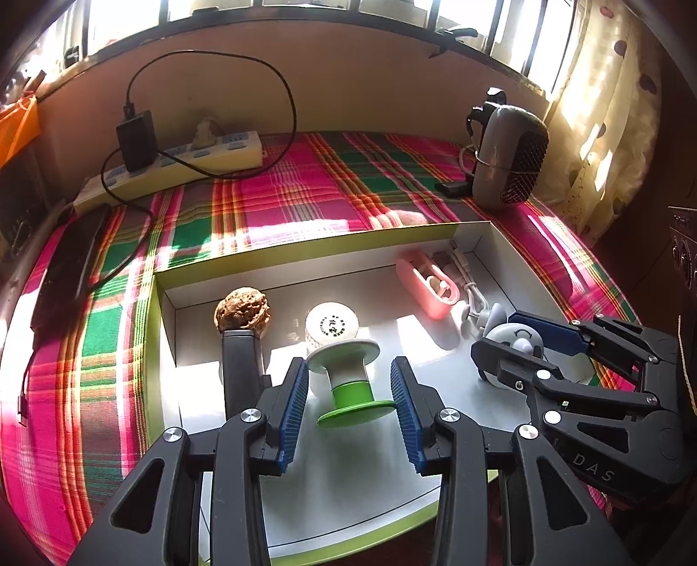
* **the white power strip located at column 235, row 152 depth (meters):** 0.248
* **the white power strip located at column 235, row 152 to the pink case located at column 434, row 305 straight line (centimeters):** 25.8
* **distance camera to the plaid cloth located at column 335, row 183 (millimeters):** 265
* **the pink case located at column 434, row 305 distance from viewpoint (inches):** 6.3
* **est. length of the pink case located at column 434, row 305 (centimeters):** 4.8
